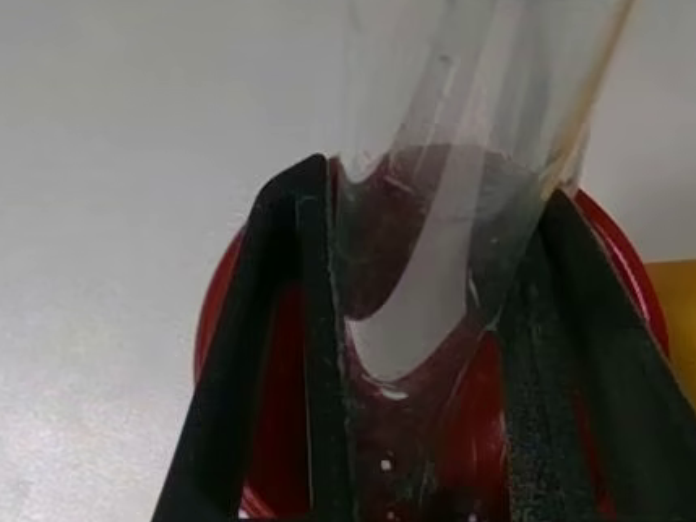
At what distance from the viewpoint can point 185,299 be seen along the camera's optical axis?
0.937ft

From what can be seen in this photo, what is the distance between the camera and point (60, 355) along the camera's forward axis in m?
0.281

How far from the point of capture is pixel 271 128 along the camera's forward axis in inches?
11.69

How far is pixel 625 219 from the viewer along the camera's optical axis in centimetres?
28.3

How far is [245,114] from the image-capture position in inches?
11.77

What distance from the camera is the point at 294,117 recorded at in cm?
29.8

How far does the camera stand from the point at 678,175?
0.285 m

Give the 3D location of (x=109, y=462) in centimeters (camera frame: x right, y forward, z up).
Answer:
(-6.2, 27.2, -5.2)

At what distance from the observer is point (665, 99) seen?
0.959 feet

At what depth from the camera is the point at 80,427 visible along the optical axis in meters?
0.275
